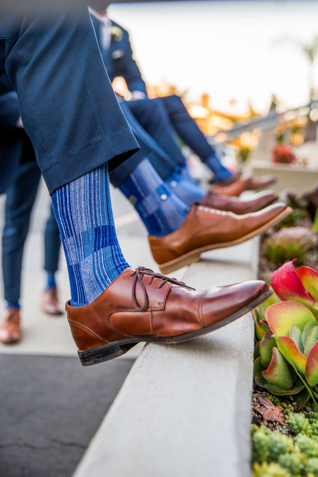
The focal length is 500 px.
is the brown leather dress shoe at pixel (155,312) over 2 in wide
Return a boolean.
true
Teleop here, how wide is the patterned blue sock at pixel (88,235) so I can set the jaws? (Unit: inches) Leave out the unit.
3.2
Need to know how long the leather sole at pixel (133,341) is before moving on. (Unit: inches) Leave out the unit.
11.8
How long is it, the brown leather dress shoe at pixel (155,312)? (Unit: inches) Leave out the unit.
11.3
The patterned blue sock at pixel (88,235) is how far from the brown leather dress shoe at pixel (155,312)? (Unit: inches) Leave out the unit.
6.0
